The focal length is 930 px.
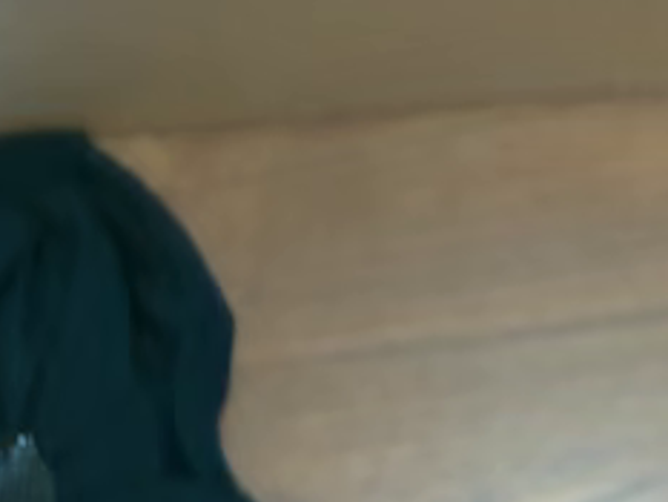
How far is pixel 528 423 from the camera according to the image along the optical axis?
0.47m

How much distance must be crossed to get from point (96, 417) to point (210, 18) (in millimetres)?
213

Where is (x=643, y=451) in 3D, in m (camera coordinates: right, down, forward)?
(0.156, 0.102, 0.462)

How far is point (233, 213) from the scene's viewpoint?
563 millimetres

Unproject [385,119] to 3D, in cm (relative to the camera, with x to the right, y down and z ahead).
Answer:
(3.4, -8.5, 59.5)

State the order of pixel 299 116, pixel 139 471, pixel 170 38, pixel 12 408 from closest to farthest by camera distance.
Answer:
pixel 139 471
pixel 12 408
pixel 170 38
pixel 299 116

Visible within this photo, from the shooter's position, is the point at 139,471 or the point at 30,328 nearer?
the point at 139,471

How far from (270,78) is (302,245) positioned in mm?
102

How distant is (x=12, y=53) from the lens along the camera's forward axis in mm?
535

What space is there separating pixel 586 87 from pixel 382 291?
0.641 ft

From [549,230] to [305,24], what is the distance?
0.18 m

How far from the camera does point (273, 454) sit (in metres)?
0.48

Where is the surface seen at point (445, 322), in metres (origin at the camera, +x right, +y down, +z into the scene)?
(0.062, 0.039, 0.512)

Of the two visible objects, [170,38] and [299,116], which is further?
[299,116]

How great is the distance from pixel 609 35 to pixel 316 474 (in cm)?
30.3

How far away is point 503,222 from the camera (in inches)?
21.44

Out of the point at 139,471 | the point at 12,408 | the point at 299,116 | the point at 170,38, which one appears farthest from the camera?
the point at 299,116

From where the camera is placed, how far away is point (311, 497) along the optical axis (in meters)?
0.47

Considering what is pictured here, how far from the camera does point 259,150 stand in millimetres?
588

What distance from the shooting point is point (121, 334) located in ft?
1.62

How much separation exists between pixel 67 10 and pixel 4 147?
0.357 feet

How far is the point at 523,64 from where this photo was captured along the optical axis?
56.2cm

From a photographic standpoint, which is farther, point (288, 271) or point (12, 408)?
point (288, 271)
